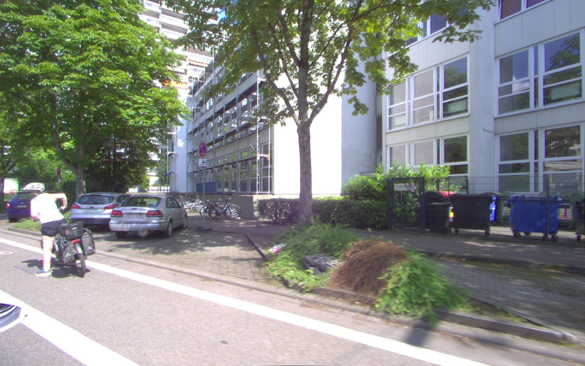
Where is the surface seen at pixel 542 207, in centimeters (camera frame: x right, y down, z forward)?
(735, 55, 881)

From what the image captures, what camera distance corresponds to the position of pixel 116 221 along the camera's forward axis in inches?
361

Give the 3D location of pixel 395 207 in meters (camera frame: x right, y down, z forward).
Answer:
(3.96, 0.70, 11.56)

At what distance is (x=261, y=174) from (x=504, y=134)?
12983mm

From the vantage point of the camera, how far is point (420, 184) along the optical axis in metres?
10.4

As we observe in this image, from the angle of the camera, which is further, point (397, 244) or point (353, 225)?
point (353, 225)

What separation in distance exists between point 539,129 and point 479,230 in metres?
7.68

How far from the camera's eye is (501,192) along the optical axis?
1359cm

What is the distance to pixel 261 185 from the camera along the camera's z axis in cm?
1816

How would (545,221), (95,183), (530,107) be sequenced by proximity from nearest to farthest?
(545,221)
(530,107)
(95,183)

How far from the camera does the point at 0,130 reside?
65.5 feet

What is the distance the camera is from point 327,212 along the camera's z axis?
40.3 ft

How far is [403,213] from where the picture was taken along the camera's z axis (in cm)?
1174

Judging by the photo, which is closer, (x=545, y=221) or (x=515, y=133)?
(x=545, y=221)

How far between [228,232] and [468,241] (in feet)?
27.3

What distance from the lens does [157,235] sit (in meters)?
10.7

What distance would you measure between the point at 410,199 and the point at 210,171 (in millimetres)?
20236

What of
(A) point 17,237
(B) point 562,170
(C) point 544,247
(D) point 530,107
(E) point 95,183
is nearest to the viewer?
(C) point 544,247

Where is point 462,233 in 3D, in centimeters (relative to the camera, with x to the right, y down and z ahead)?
(603, 154, 1062)

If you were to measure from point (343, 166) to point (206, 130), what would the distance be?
16.0 metres

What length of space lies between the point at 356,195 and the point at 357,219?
118 cm

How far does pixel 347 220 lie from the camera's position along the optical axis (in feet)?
38.8

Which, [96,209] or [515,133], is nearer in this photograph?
[96,209]
